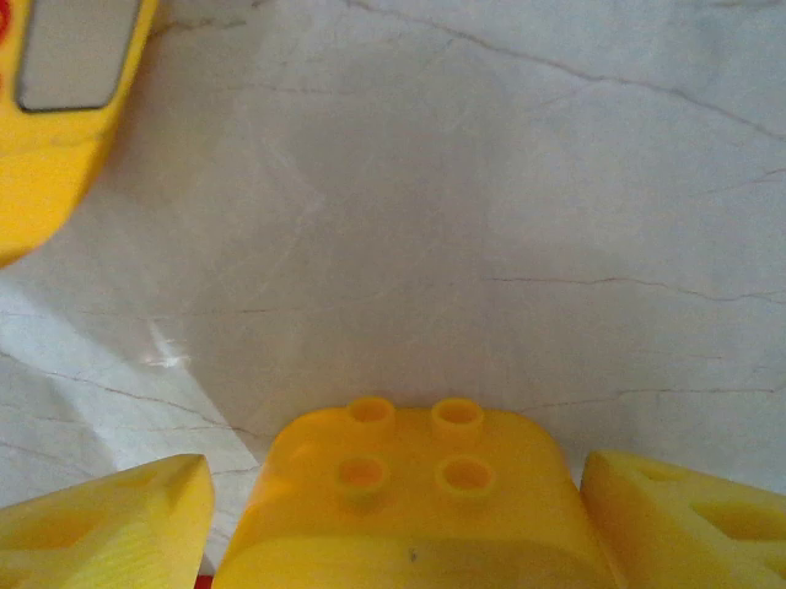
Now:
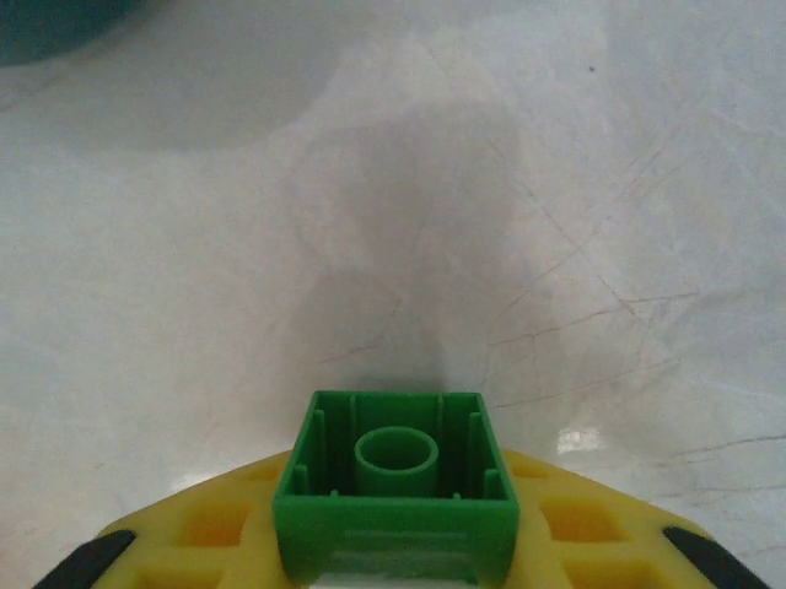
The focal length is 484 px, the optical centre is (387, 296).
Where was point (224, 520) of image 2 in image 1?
on the gripper
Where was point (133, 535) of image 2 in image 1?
on the gripper
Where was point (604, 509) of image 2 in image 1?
on the gripper
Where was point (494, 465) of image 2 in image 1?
on the gripper
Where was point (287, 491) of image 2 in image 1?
on the gripper
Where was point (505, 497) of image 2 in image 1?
on the gripper
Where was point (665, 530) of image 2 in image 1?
on the gripper
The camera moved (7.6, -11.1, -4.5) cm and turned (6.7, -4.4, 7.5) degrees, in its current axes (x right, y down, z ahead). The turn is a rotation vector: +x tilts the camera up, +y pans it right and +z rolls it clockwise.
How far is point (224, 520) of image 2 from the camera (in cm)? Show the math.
In image 1: it moves with the camera, so can't triangulate
Depth ≈ 6.7 cm
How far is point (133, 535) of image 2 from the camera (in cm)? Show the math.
In image 1: it moves with the camera, so can't triangulate
Depth ≈ 6.2 cm
